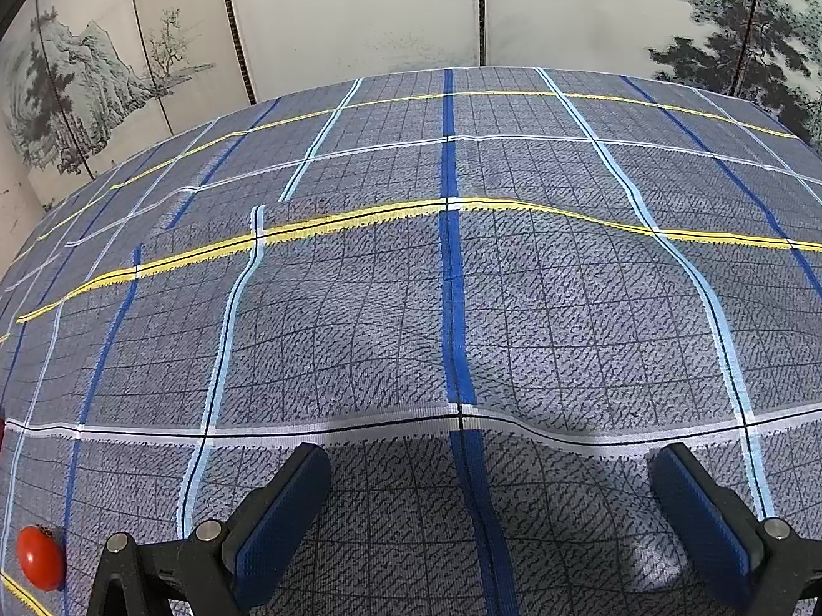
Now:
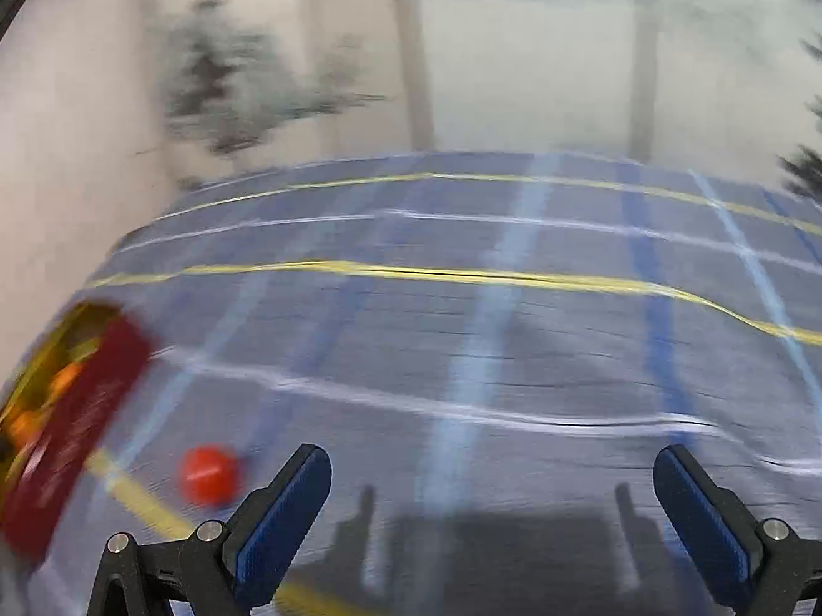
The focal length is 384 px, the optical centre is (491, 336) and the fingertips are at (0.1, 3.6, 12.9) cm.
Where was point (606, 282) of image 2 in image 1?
[390, 208]
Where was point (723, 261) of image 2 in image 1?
[566, 156]
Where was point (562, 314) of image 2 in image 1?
[327, 269]
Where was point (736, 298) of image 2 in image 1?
[584, 197]
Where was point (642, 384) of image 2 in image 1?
[418, 354]
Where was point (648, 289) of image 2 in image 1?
[445, 207]
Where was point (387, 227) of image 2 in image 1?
[171, 211]
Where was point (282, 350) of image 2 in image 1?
[70, 397]
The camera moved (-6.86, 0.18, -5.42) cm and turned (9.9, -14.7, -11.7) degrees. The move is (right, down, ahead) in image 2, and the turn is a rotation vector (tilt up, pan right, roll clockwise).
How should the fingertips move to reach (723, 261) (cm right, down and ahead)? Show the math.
Match in image 1: (566, 156)
Lens distortion: too large to triangulate
Depth ~ 27.1 cm
Right of the camera ~ 19.2 cm
Down from the camera ~ -6.1 cm
Offset = (right, down, depth) - fingertips = (19.2, -6.1, 27.1) - (0.1, 3.6, 12.9) = (19.1, -9.7, 14.2) cm
Between the fingers? no
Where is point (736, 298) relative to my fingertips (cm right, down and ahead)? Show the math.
Match in image 1: (584, 197)
Lens distortion: too large to triangulate
Depth ~ 23.3 cm
Right of the camera ~ 17.5 cm
Down from the camera ~ -2.7 cm
Offset = (right, down, depth) - fingertips = (17.5, -2.7, 23.3) - (0.1, 3.6, 12.9) = (17.4, -6.3, 10.4) cm
Between the fingers? no
